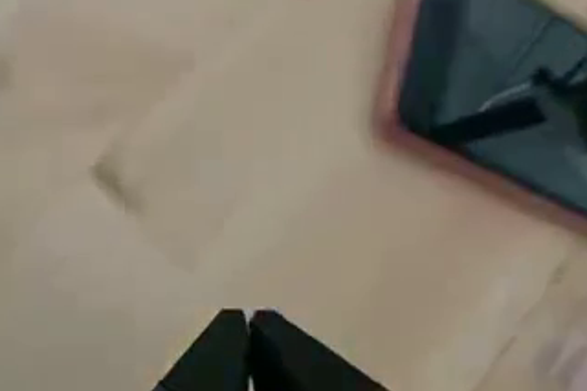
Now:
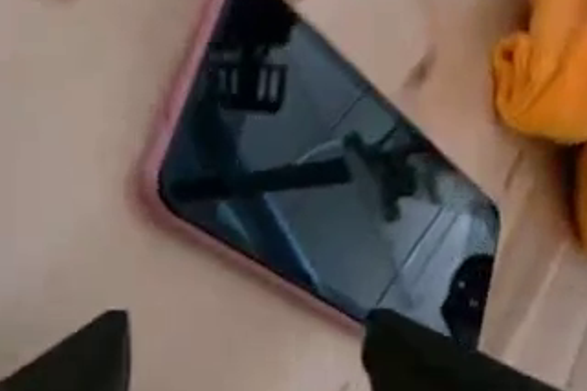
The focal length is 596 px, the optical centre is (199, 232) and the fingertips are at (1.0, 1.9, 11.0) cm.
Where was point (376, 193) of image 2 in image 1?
[574, 125]
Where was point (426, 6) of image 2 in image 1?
out of view
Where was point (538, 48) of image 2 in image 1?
out of view
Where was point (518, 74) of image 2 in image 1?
out of view
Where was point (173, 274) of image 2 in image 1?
[411, 180]
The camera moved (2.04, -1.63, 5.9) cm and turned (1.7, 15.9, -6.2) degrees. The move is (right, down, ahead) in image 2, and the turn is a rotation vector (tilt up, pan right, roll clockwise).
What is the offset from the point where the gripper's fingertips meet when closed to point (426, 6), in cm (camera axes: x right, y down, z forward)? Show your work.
In image 1: out of view, so can't triangulate
Estimated depth ≈ 22.4 cm
Right of the camera = (x - centre x) · depth / focal length = (426 - 199) · 22.4 / 596 = 8.5 cm
Down from the camera = (y - centre y) · depth / focal length = (6 - 232) · 22.4 / 596 = -8.5 cm
From the fingertips = (right, down, depth) - fingertips = (8.5, -8.5, 22.4) - (1.0, 1.9, 11.0) = (7.5, -10.4, 11.4) cm
Between the fingers? no
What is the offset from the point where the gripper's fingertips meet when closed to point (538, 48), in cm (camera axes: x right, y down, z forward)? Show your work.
In image 1: out of view, so can't triangulate
Estimated depth ≈ 24.3 cm
Right of the camera ≈ 14.0 cm
Down from the camera ≈ -7.6 cm
From the fingertips = (right, down, depth) - fingertips = (14.0, -7.6, 24.3) - (1.0, 1.9, 11.0) = (13.0, -9.5, 13.3) cm
Between the fingers? no
